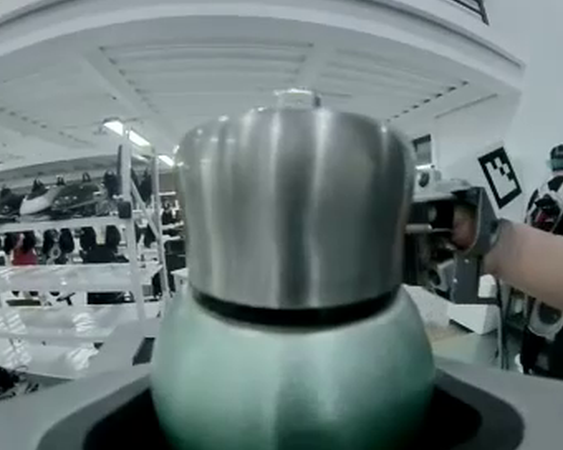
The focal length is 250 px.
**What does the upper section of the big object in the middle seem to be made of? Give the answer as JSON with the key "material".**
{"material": "metal"}

**Depth estimate for the point at pixel (292, 424), please.**
Approx. 0.07 m

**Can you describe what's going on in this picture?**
A rounded object with a brushed silver upper part and a pale green lower part fills the middle of the view, sitting in a dark recess. Behind it is a bright indoor space with white shelving holding assorted items, under a white ceiling. At the right, a person's arm reaches in with the hand at a dark mechanical device.

**So how far away from us is the surface at (393, 442) in this picture?**
Approx. 0.07 m

**how far away is the surface at (388, 75) from the camera in this shot**
Approx. 2.50 m

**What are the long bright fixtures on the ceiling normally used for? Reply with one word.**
Lighting

**Depth reading at the surface at (365, 108)?**
Approx. 3.57 m

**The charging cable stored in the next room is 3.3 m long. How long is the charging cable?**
3.3 m

